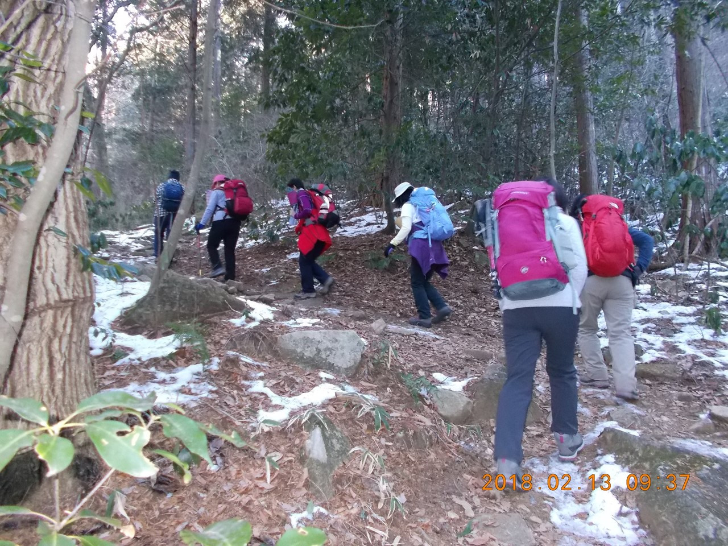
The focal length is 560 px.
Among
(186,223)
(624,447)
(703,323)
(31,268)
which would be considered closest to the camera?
(31,268)

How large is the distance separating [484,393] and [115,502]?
3.00 metres

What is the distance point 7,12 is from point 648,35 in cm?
1583

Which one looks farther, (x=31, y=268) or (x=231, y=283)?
(x=231, y=283)

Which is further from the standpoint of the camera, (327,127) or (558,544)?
(327,127)

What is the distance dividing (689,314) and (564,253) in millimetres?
5289

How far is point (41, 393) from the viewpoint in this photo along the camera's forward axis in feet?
8.61

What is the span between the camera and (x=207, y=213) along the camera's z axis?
804 centimetres

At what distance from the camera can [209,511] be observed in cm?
284

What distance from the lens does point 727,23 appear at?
790cm

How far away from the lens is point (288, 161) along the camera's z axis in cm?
955

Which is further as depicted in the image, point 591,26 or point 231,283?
point 591,26

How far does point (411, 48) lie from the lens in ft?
33.1

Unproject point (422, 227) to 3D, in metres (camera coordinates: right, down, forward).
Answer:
(0.69, -0.55, 6.62)

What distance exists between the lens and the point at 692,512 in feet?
10.3

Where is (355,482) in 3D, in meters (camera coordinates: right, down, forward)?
(-0.05, 1.26, 3.33)

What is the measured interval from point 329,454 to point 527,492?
131 centimetres

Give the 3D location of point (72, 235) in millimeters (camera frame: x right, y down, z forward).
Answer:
(-1448, -188, 2762)

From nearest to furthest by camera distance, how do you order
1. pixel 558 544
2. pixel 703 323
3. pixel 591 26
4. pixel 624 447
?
pixel 558 544
pixel 624 447
pixel 703 323
pixel 591 26

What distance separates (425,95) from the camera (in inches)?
443

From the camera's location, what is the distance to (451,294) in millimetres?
8914

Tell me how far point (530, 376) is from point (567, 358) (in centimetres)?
29

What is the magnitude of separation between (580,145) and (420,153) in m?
3.97
